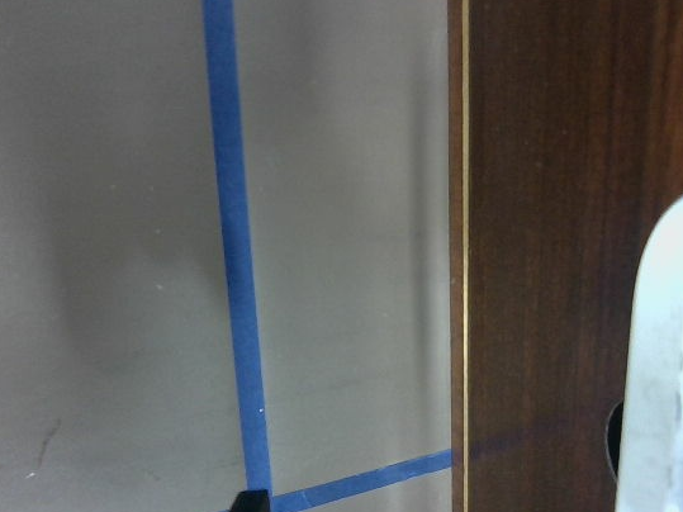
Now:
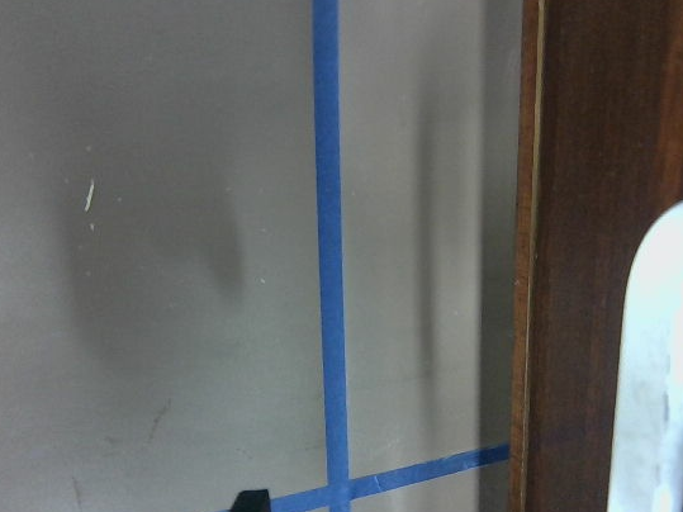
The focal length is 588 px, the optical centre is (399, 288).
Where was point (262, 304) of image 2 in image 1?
[162, 313]
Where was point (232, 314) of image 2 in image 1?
[126, 325]
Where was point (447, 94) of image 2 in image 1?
[366, 77]
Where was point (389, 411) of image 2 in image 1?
[315, 422]
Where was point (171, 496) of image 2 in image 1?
out of view
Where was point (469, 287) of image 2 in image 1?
[400, 287]
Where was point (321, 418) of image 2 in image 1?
[237, 433]
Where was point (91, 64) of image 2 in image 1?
out of view
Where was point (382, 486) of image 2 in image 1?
[310, 501]
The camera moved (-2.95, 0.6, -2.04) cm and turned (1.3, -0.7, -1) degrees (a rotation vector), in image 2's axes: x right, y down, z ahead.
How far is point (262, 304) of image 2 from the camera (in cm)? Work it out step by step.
In image 1: (162, 313)
Lens distortion: small
With the camera's turn undone = (162, 313) rotated by (-1.3, 0.7, 1) degrees = (170, 322)
Parallax in x = 170 - 262 = -92 px
Pixels from centre = 170 - 399 = -229 px
Depth = (focal length * move right - pixels from centre * move ahead) / parallax = (588 * (-2.95) - (-229) * (-2.04)) / (-92) = (-1734.6 - 467.16) / (-92) = -2201.76 / (-92) = 23.9 cm
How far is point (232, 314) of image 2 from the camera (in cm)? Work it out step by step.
In image 1: (126, 325)
Lens distortion: small
With the camera's turn undone = (126, 325) rotated by (-1.3, 0.7, 1) degrees = (134, 333)
Parallax in x = 134 - 232 = -98 px
Pixels from centre = 134 - 399 = -265 px
Depth = (focal length * move right - pixels from centre * move ahead) / parallax = (588 * (-2.95) - (-265) * (-2.04)) / (-98) = (-1734.6 - 540.6) / (-98) = -2275.2 / (-98) = 23.2 cm
